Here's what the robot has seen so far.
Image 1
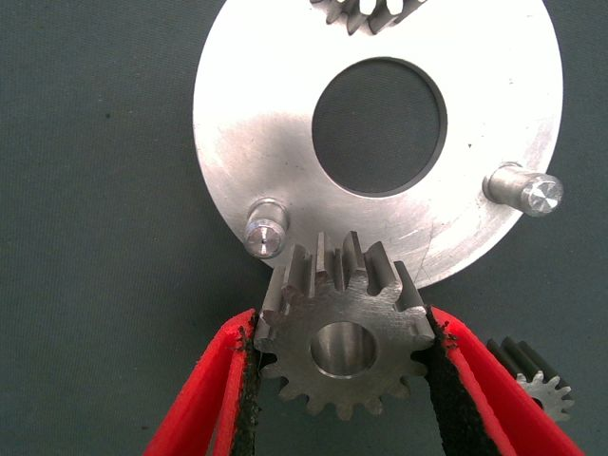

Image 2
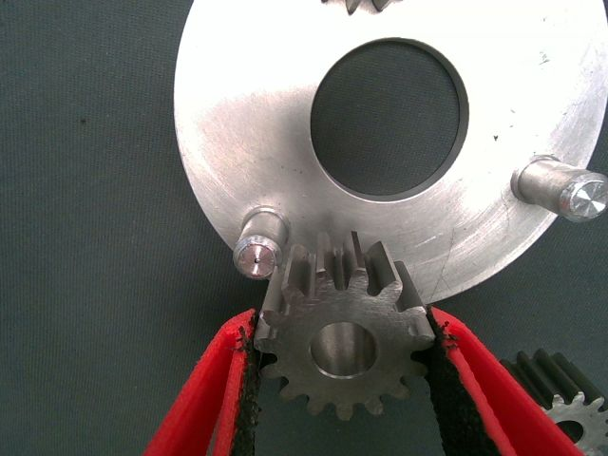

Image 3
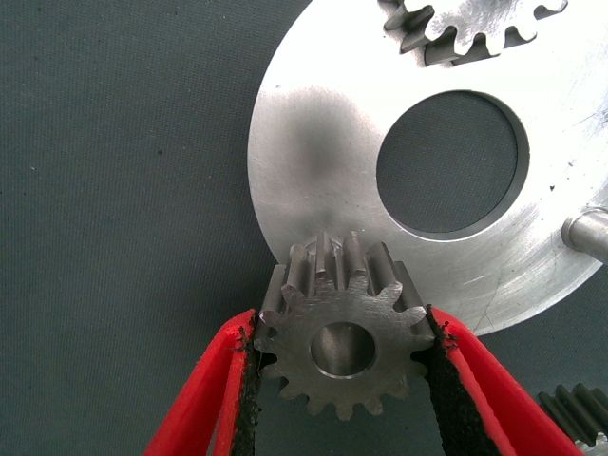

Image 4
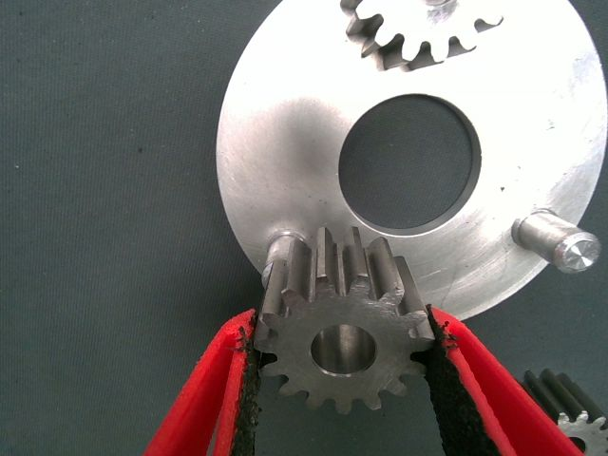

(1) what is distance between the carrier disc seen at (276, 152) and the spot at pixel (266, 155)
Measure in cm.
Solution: about 0.4 cm
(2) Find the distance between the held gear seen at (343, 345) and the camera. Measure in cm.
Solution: about 9.2 cm
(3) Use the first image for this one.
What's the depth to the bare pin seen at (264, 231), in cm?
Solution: about 11.7 cm
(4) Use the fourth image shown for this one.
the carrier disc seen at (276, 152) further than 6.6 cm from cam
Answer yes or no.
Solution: yes
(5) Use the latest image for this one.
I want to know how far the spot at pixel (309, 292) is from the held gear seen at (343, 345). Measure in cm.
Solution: about 2.0 cm
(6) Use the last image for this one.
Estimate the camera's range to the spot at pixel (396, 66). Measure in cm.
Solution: about 10.9 cm
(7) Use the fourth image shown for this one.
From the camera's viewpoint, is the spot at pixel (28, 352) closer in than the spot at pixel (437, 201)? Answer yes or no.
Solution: no
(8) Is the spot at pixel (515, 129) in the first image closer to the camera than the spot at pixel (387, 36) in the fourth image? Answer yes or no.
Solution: no
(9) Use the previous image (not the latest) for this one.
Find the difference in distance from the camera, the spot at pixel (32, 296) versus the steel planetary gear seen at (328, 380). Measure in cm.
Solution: about 6.5 cm
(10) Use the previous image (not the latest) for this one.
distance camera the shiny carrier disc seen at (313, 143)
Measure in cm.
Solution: about 12.1 cm
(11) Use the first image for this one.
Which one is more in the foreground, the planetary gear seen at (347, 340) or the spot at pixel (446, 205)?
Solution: the planetary gear seen at (347, 340)
